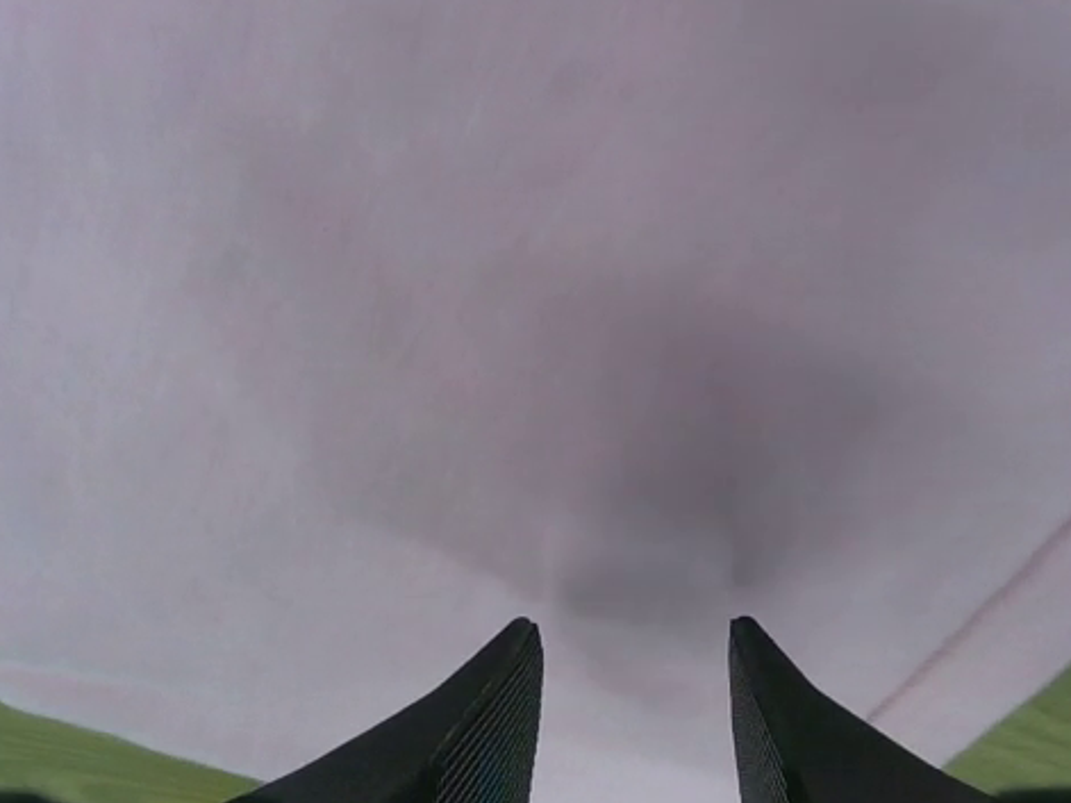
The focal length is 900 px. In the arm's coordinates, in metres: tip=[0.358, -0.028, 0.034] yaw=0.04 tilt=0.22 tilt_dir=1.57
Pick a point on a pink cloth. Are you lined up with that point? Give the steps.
Pink cloth: at (878, 310)
Spot straight below the gripper: (633, 583)
Error right in the image ≈ 0.036 m
Error up in the image ≈ 0.052 m
Image right, in the arm's axes = (cos(yaw), sin(yaw)) = (cos(0.04), sin(0.04)) = (0.999, 0.040)
Image up, in the arm's axes = (-sin(yaw), cos(yaw)) = (-0.040, 0.999)
Move = error right × image right + error up × image up = 0.036 × (0.999, 0.040) + 0.052 × (-0.040, 0.999) = (0.034, 0.053) m
New position = tip + move = (0.358, -0.028) + (0.034, 0.053) = (0.392, 0.025) m
Length of the move = √(0.034² + 0.053²) = 0.063 m
Lined up (within 0.02 m)? 0.063 ≥ 0.02, so no
